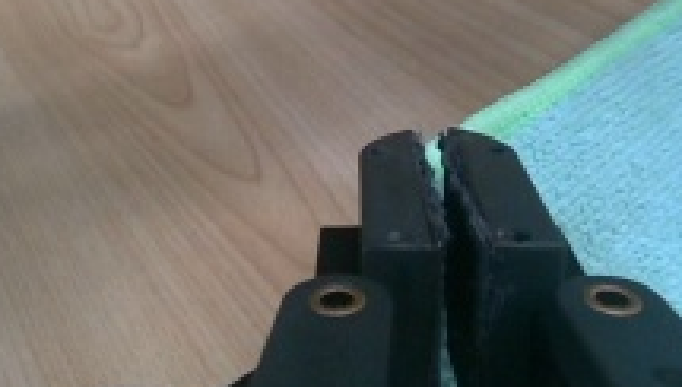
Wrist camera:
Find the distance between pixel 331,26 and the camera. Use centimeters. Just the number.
22.2

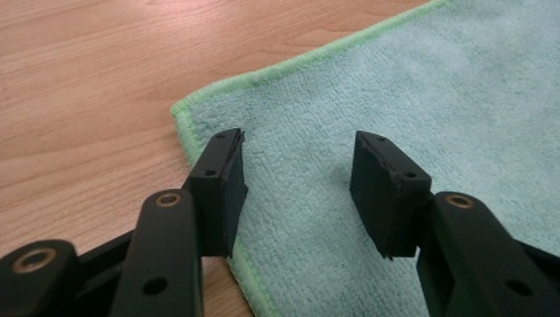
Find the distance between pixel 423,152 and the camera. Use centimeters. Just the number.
11.1

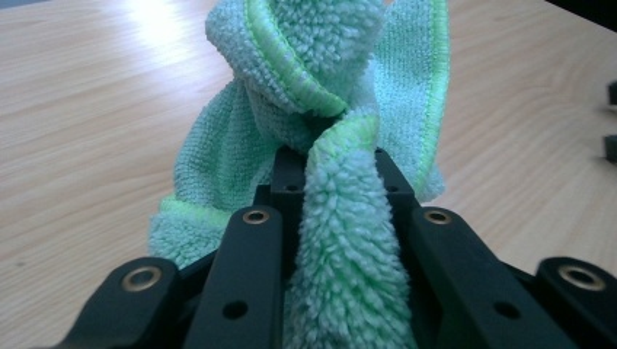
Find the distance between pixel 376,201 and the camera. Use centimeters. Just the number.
7.3

